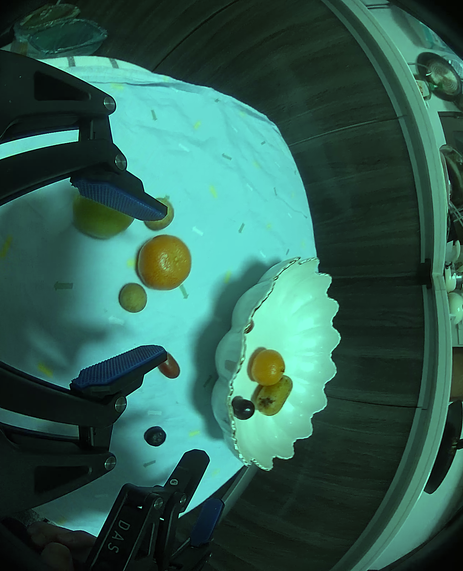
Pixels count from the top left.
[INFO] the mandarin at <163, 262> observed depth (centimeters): 16
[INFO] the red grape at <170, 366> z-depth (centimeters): 18
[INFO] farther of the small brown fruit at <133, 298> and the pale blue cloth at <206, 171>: pale blue cloth
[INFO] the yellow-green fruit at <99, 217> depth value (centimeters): 12
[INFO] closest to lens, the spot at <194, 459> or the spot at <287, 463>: spot at <194, 459>
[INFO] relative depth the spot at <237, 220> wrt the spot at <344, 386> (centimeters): -14
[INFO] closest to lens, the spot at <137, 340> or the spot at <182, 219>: spot at <137, 340>
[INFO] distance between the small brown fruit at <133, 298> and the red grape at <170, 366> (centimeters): 7
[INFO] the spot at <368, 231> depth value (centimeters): 47
